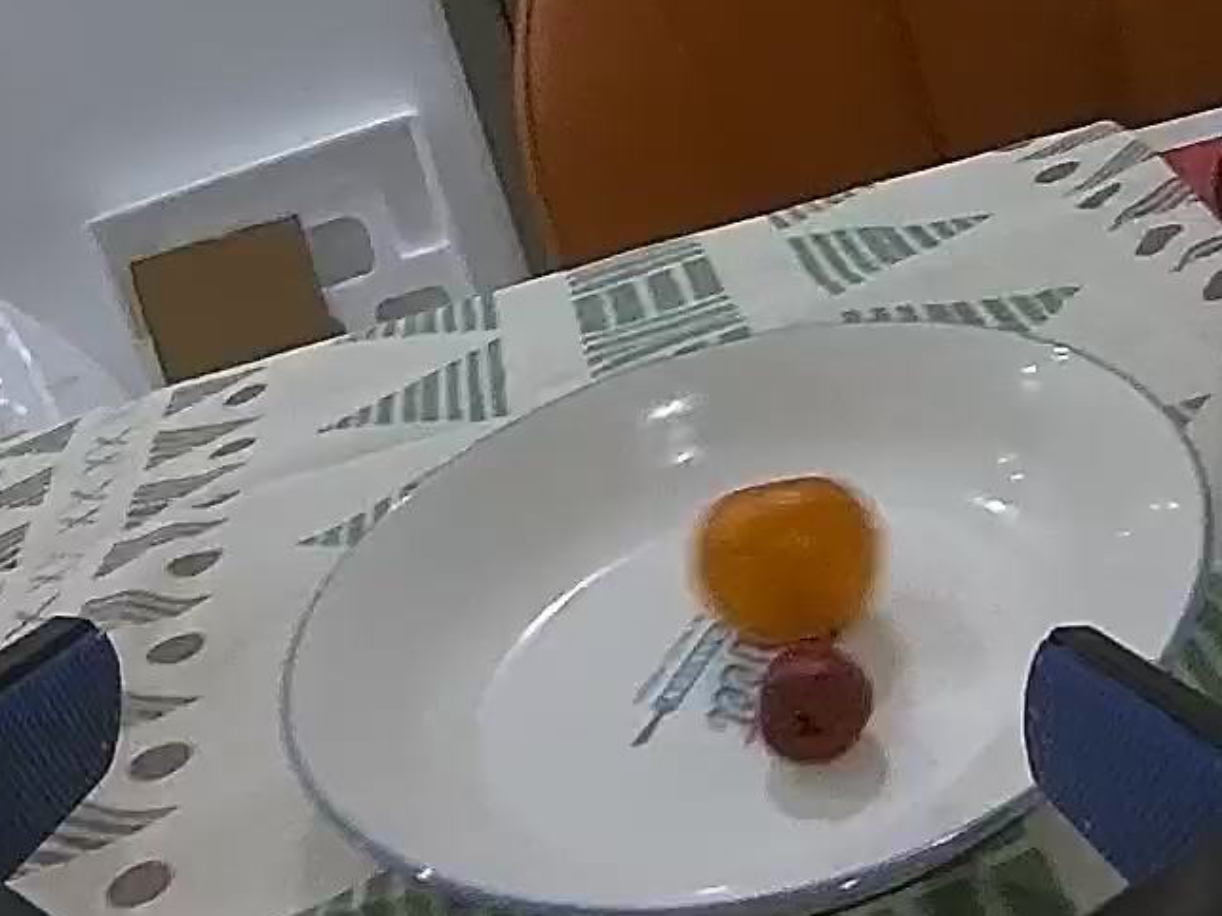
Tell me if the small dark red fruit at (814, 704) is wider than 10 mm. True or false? True.
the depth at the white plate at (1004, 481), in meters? The white plate at (1004, 481) is at a depth of 0.330 m.
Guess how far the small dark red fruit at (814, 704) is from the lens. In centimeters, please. The small dark red fruit at (814, 704) has a depth from the camera of 27.7 cm.
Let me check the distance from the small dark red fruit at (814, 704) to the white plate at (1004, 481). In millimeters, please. The segment joining the small dark red fruit at (814, 704) and the white plate at (1004, 481) has a length of 86 mm.
